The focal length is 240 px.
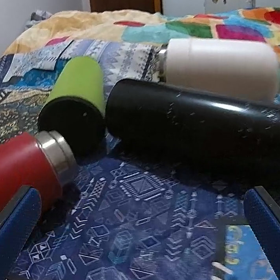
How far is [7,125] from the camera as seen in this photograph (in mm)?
300

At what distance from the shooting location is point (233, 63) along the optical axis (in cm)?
23.7

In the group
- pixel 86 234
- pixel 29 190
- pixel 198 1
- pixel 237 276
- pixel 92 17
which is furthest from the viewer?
pixel 198 1

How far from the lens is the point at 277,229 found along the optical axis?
77 millimetres

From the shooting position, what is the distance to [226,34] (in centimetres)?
65.6

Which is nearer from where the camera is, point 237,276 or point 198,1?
point 237,276

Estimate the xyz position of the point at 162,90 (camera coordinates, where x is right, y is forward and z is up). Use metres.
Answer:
(0.019, 0.199, 0.041)

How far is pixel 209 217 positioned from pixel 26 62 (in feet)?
2.239

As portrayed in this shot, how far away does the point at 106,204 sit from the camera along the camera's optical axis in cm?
18.0

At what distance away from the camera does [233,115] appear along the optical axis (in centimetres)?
16.8

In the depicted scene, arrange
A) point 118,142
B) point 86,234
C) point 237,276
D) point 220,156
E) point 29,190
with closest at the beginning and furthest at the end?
point 29,190
point 237,276
point 86,234
point 220,156
point 118,142

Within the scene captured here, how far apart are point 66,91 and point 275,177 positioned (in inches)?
7.54

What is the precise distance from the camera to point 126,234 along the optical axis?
0.158 m

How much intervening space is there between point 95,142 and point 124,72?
348mm

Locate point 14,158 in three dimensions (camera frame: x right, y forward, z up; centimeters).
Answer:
(-8.3, 14.7, -1.4)

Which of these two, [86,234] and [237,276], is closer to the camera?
[237,276]

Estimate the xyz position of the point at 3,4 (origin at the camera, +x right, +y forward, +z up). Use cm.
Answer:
(-99.3, 134.7, 95.1)

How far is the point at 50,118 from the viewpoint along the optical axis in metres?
0.207

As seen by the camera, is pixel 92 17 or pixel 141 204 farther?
pixel 92 17

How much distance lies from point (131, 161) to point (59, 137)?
0.241 ft

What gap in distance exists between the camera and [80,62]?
0.996ft

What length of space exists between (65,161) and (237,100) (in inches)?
5.35

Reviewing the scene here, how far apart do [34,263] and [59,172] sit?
0.068 m
